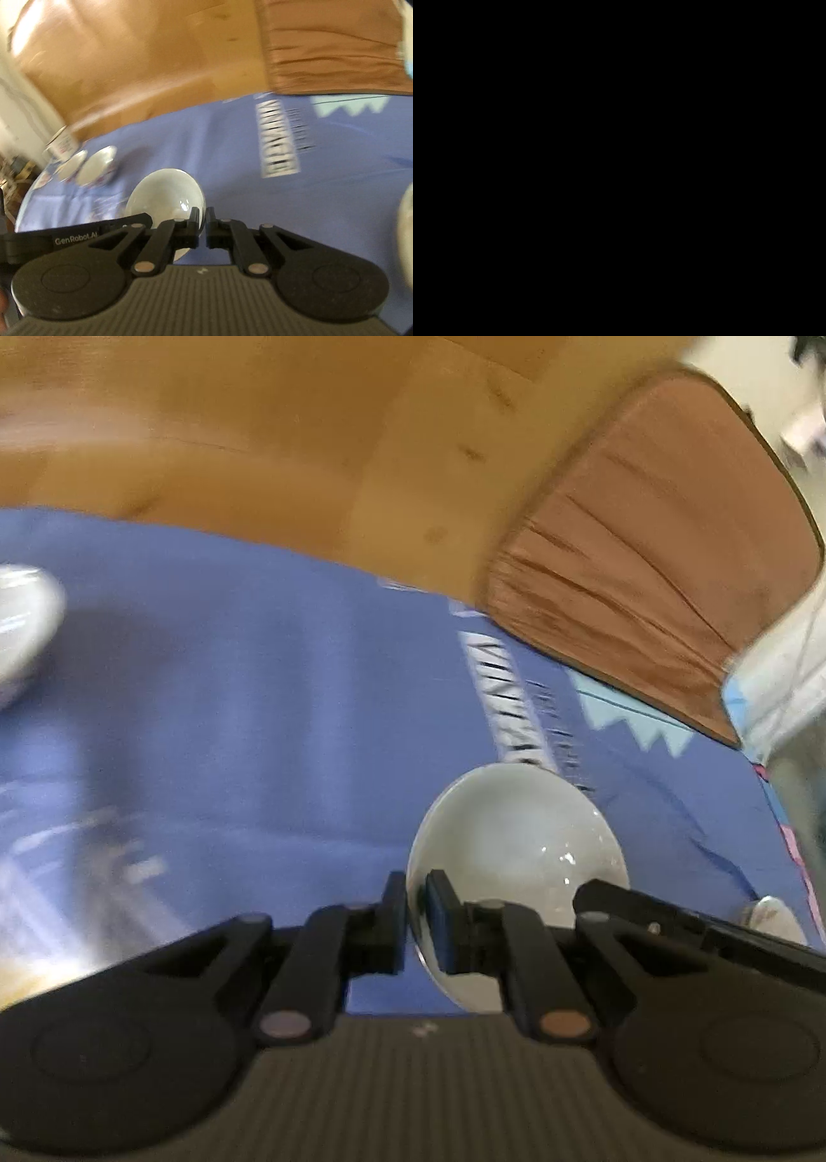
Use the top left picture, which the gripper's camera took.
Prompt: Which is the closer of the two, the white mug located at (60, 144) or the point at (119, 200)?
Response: the point at (119, 200)

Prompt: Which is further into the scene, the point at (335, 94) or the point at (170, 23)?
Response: the point at (170, 23)

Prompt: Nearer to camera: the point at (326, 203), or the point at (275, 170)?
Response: the point at (326, 203)

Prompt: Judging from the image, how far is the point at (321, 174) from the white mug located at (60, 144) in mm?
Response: about 649 millimetres

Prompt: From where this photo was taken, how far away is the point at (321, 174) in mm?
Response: about 194 millimetres

